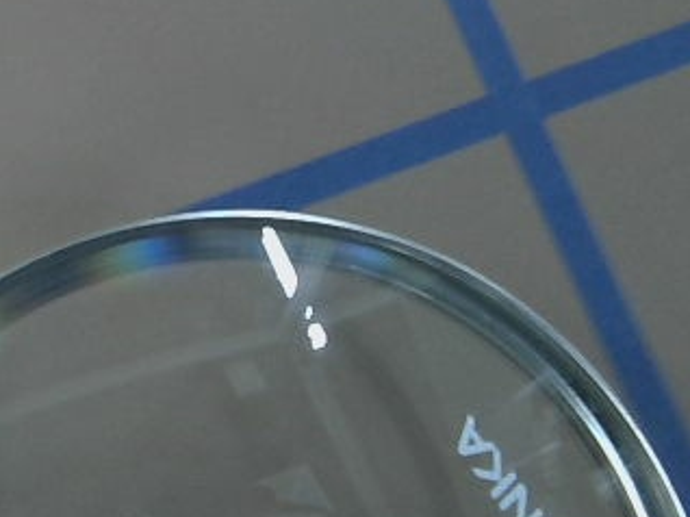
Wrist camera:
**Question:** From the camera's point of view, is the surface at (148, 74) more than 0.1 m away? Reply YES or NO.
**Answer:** YES

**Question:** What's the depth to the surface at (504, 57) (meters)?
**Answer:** 0.250 m.

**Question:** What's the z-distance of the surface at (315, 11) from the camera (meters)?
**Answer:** About 0.244 m from the camera.

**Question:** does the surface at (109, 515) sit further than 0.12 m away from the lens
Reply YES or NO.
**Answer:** YES

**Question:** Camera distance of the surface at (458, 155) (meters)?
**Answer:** It's 0.246 m away.

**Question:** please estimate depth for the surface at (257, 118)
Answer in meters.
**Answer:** About 0.239 m.

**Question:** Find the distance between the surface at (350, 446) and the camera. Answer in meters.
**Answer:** Somewhere near 0.222 m.

